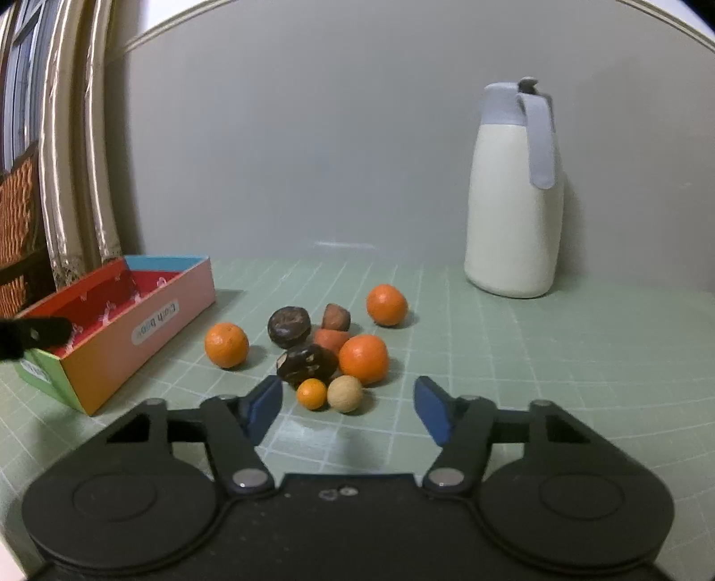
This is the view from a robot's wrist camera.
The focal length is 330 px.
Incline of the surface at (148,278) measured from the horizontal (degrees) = 84
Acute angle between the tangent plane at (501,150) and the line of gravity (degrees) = 7
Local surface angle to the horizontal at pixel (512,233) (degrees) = 89
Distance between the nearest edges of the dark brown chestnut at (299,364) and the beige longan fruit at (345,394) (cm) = 1.3
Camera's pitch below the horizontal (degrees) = 23
